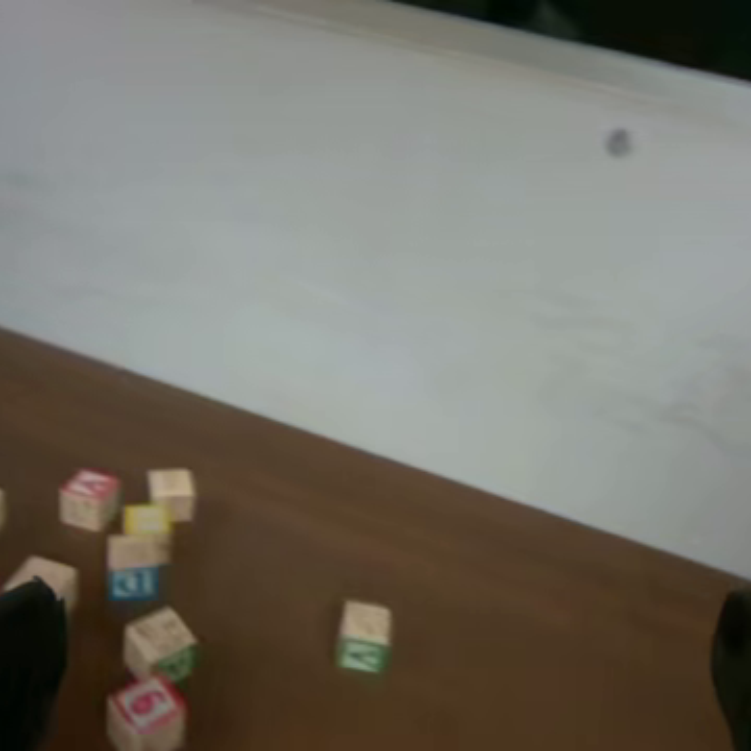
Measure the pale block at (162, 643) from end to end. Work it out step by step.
Physical size ~ 3.9 cm
Edges: (127, 640), (195, 647)
Size in pixels = sqrt((195 - 127)**2 + (647 - 640)**2) = 68 px
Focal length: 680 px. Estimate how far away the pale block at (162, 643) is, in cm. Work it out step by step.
Distance = focal length * physical size / size in pixels = 680 * 3.9 / 68 = 39.0 cm
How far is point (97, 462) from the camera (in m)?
0.573
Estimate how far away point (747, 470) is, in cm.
58.1
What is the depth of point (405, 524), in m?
0.586
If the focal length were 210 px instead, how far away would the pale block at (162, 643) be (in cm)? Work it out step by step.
Distance = focal length * physical size / size in pixels = 210 * 3.9 / 68 = 12.0 cm
